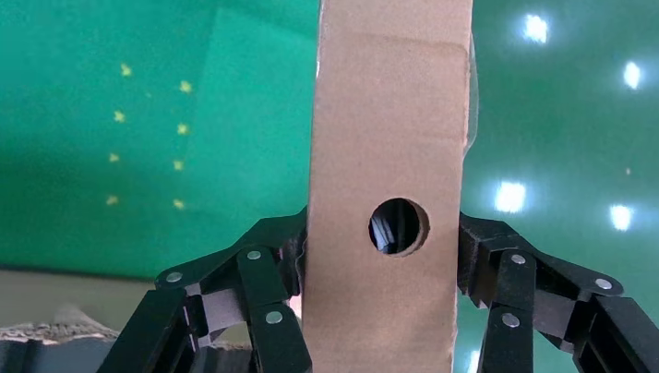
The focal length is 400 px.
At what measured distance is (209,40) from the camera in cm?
51.9

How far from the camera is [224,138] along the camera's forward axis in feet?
1.71

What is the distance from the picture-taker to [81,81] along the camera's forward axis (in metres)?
0.48

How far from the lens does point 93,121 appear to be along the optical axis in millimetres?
482

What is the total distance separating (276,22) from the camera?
0.54 m

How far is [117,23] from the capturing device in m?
0.49

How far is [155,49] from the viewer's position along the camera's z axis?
0.50m

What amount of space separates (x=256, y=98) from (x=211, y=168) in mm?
108

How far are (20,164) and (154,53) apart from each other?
0.19 metres

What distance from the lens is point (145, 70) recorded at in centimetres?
49.8

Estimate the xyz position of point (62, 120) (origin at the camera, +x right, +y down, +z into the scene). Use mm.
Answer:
(-301, -74, 473)

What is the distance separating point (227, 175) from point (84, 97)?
0.593ft

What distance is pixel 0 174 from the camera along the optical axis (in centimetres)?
45.5

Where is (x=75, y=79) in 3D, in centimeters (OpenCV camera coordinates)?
(-28.9, -12.1, 47.8)

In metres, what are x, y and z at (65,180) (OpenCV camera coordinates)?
(-0.296, -0.006, 0.472)

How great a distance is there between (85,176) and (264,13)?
11.71 inches
